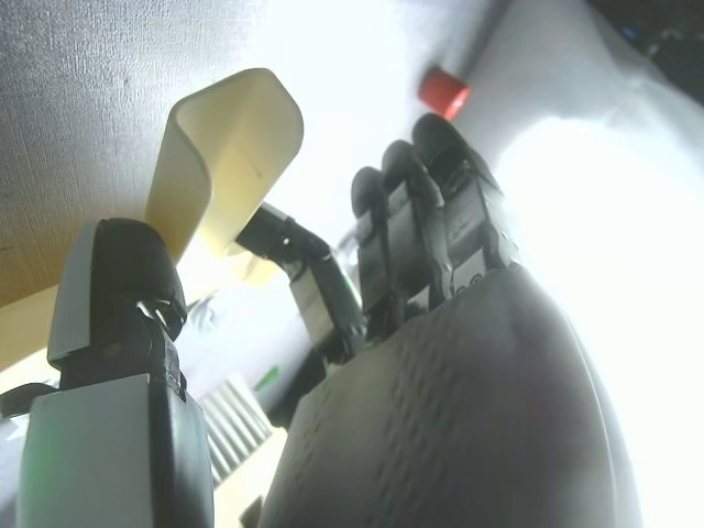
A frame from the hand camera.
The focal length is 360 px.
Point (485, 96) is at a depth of 35.3 cm.
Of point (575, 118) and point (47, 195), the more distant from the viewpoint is point (575, 118).
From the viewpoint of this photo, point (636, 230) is 32.8 cm away.
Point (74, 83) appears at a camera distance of 10.6 cm.
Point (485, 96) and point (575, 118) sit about 8.7 cm from each other.
